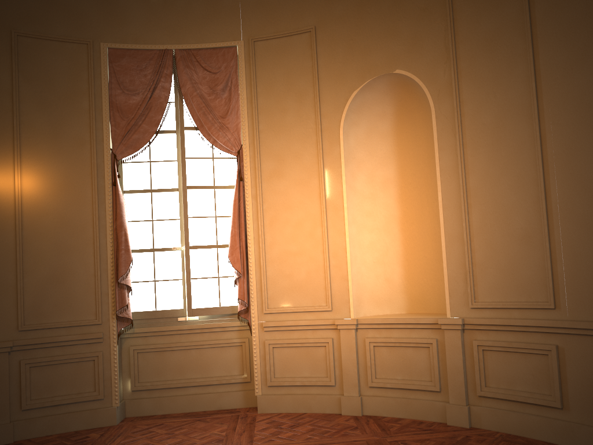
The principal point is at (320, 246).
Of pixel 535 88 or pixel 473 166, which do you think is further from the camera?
pixel 473 166

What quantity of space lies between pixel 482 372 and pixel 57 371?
3815 millimetres

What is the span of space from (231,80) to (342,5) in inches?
52.3

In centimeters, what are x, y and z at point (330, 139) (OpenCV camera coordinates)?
(10, -104, 500)

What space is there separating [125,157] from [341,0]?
2633 millimetres

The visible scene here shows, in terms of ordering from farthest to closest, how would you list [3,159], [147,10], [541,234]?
[147,10], [3,159], [541,234]

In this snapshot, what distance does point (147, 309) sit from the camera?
5296 millimetres

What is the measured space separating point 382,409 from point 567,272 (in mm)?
2043

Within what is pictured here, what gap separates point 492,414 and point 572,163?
2.01m

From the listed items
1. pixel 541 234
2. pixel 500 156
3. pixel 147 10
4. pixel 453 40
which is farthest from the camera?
pixel 147 10

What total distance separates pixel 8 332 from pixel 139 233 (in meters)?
1.48

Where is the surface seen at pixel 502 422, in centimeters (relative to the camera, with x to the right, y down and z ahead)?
(143, 138, 401)

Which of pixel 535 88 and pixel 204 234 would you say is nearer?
pixel 535 88

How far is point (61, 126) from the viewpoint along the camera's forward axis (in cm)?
497

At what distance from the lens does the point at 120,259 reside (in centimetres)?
490

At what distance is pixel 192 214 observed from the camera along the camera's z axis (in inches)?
209

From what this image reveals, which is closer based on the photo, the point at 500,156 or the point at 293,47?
the point at 500,156

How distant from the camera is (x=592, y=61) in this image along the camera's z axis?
3452 millimetres

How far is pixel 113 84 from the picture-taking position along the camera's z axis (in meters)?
5.17

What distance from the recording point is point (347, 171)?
4.98m

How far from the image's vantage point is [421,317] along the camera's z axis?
4.59 metres

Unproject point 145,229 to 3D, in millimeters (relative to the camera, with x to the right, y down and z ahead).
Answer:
(-1818, -178, 5349)

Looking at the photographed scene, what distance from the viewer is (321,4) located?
509 centimetres
